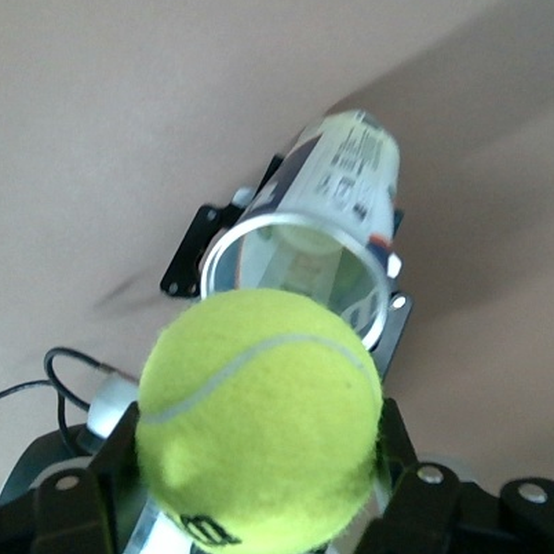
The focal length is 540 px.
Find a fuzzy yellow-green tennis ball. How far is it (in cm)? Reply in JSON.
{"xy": [261, 415], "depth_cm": 10.5}
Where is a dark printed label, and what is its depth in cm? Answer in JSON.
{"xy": [287, 181], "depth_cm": 23.9}
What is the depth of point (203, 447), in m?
0.105
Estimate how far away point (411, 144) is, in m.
0.383
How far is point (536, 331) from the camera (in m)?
0.436
